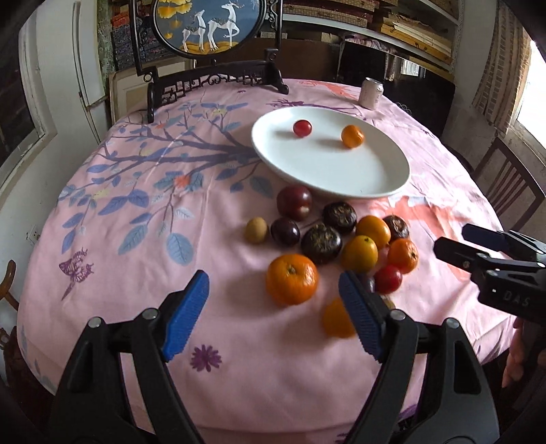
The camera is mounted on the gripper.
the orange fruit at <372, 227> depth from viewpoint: 19.7 centimeters
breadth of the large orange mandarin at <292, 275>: 4.3 centimeters
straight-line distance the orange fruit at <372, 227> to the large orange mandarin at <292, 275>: 10.0 centimeters
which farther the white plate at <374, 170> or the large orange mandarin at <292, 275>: the white plate
